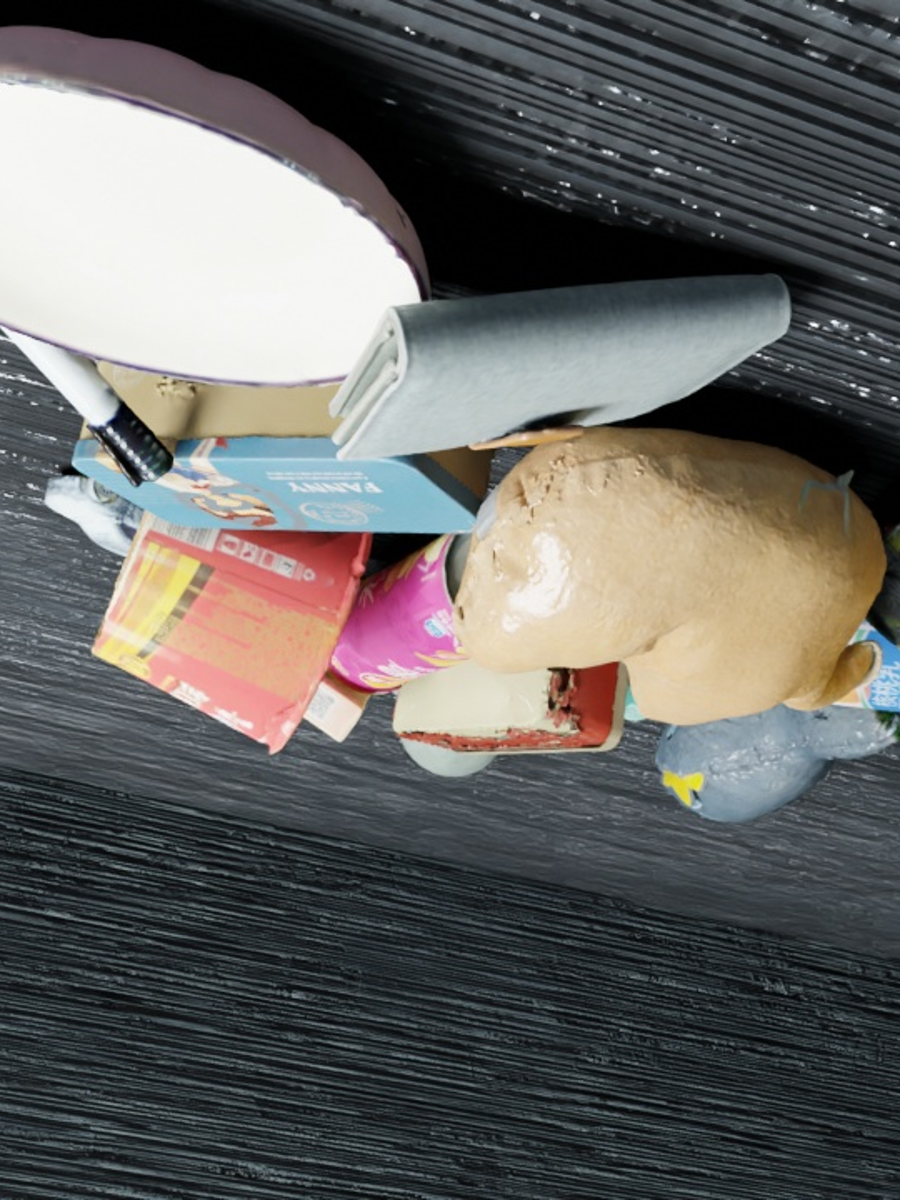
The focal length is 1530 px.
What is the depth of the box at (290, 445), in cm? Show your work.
Opposite edges: (76, 442), (488, 485)
True span ~ 17.3 cm
Span in pixels = sqrt((488 - 76)**2 + (485 - 442)**2) = 414 px
Depth = focal length * true span / span in pixels = 1530 * 17.3 / 414 = 63.9 cm
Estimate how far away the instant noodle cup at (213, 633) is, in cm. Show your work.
Opposite edges: (353, 534), (269, 752)
True span ~ 12.1 cm
Span in pixels = sqrt((353 - 269)**2 + (752 - 534)**2) = 234 px
Depth = focal length * true span / span in pixels = 1530 * 12.1 / 234 = 79.1 cm
